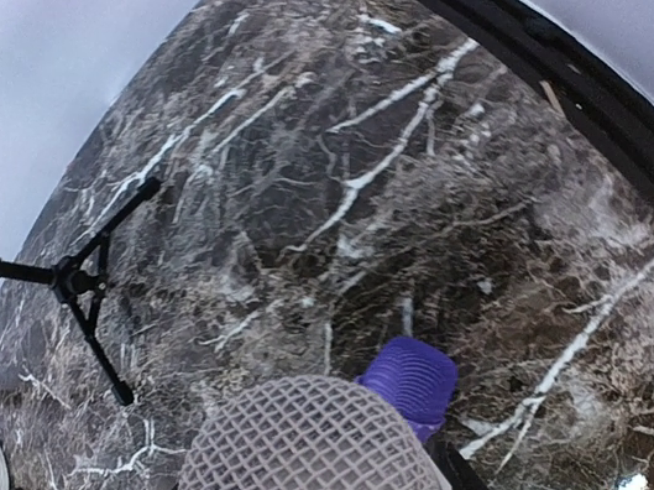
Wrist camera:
(1) How much distance separates the camera from point [645, 196] (inches)? Leave out the unit.
Solution: 7.2
(2) depth from camera for point [443, 244]
(Unit: inches) Leave out the unit.
Solution: 9.2
(3) Need depth of point [145, 438] from the camera. (Unit: inches) Leave out the unit.
Solution: 12.6
(4) Which lies at the greater depth: point [119, 27] or point [177, 402]?
Solution: point [119, 27]
(5) Can you tell how far point [234, 223] is from the camera (inches)? Leave out the unit.
Solution: 12.3
